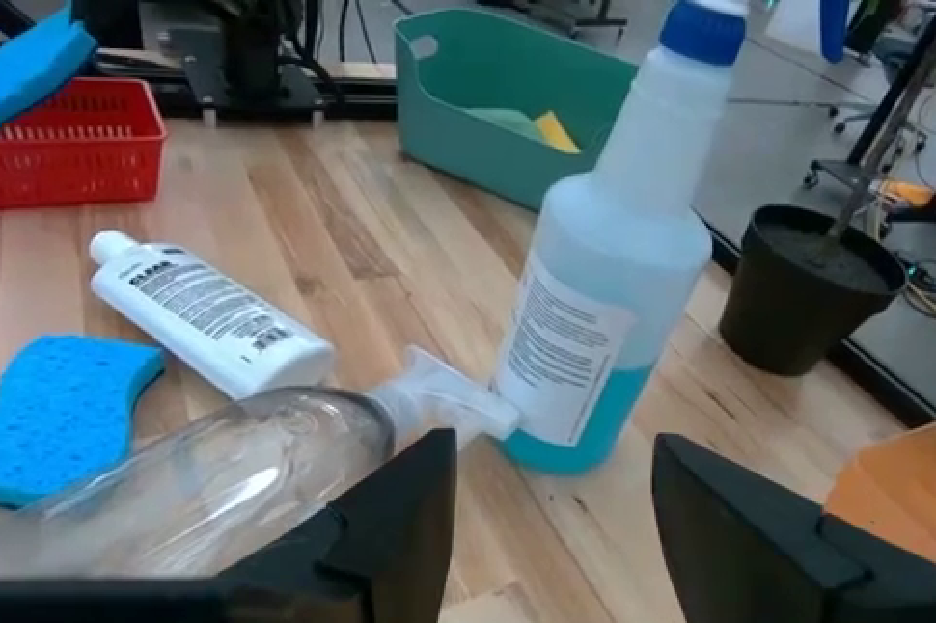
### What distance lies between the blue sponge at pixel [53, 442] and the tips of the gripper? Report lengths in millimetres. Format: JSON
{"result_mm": 296}

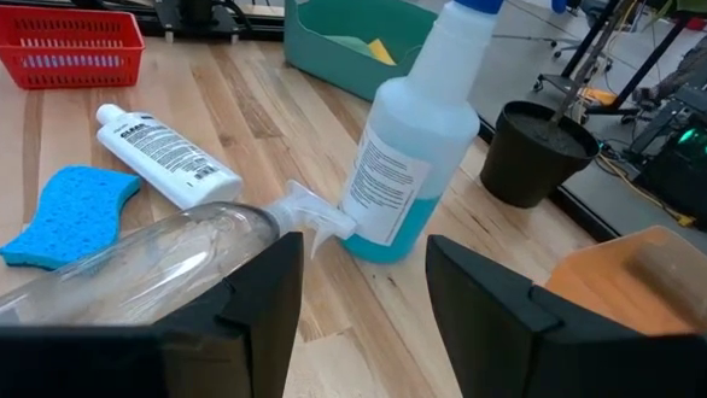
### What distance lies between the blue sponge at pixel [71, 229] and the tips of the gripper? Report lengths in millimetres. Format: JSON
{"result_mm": 295}

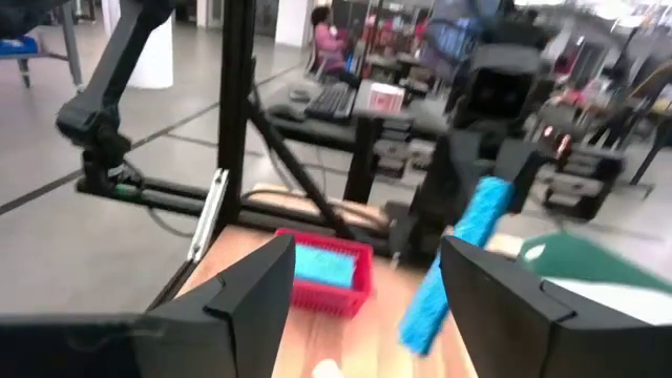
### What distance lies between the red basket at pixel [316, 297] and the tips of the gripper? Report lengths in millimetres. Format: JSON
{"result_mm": 374}

